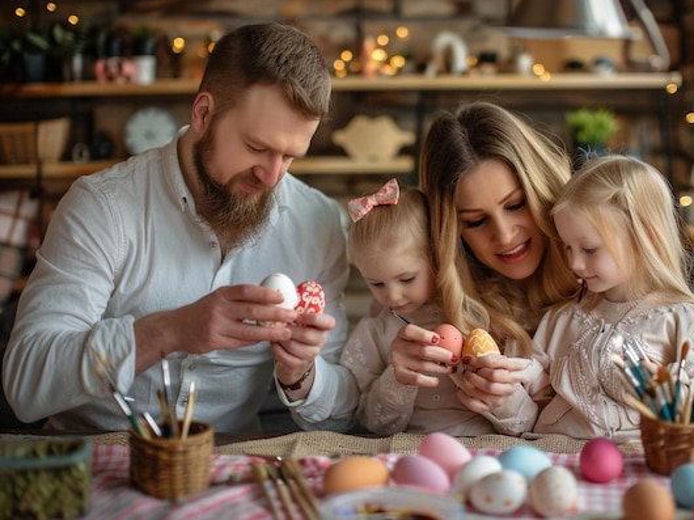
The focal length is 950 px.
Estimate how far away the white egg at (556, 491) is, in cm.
129.7
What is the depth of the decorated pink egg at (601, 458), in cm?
141.4
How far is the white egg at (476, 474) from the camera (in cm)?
135.3
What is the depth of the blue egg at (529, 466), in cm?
139.9
